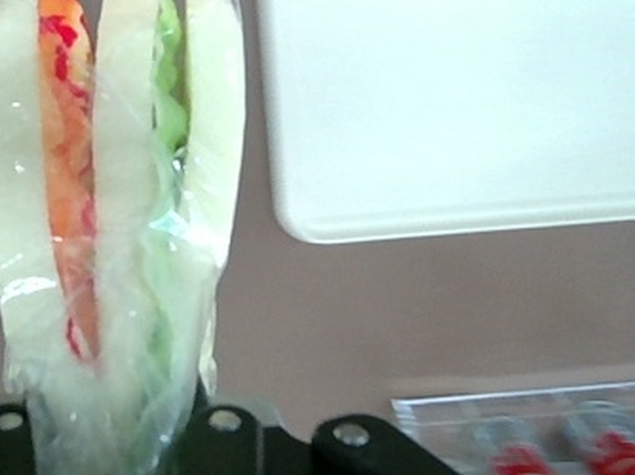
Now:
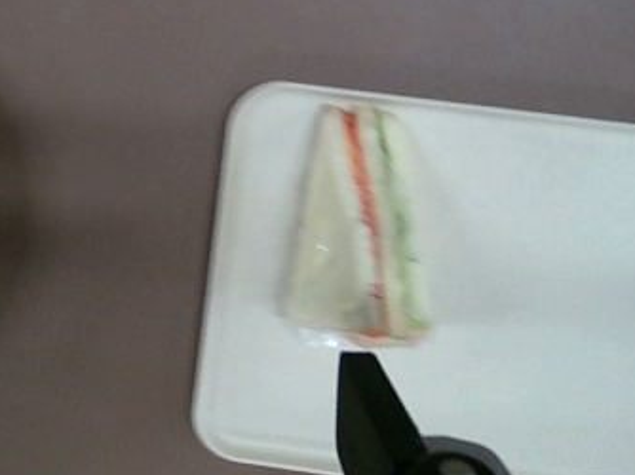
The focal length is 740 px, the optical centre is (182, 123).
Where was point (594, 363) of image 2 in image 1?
[626, 83]
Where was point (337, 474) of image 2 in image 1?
[416, 234]
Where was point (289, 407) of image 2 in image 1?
[363, 185]
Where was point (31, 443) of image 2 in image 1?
hidden
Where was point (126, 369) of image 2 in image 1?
hidden
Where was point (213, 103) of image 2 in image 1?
out of view
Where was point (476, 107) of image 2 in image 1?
out of view
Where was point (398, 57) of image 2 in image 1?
out of view
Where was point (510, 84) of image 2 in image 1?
out of view
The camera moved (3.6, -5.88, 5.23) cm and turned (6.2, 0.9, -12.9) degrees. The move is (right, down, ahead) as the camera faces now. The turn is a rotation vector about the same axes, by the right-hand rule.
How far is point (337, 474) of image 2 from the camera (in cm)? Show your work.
In image 1: (416, 234)
Lens distortion: small
Without the rotation = (416, 234) rotated by (-6.2, -0.9, 12.9) degrees = (369, 366)
Shift in y = 366 - 474 = -108 px
Pixels from centre = 366 - 123 = 243 px
Depth = (focal length * move down - pixels from centre * move ahead) / shift = (740 * (-5.88) - 243 * 5.23) / (-108) = (-4351.2 - 1270.89) / (-108) = -5622.09 / (-108) = 52.1 cm
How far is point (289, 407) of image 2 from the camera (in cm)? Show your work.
In image 1: (363, 185)
Lens distortion: small
Without the rotation = (363, 185) rotated by (-6.2, -0.9, 12.9) degrees = (326, 304)
Shift in y = 304 - 407 = -103 px
Pixels from centre = 304 - 123 = 181 px
Depth = (focal length * move down - pixels from centre * move ahead) / shift = (740 * (-5.88) - 181 * 5.23) / (-103) = (-4351.2 - 946.63) / (-103) = -5297.83 / (-103) = 51.4 cm
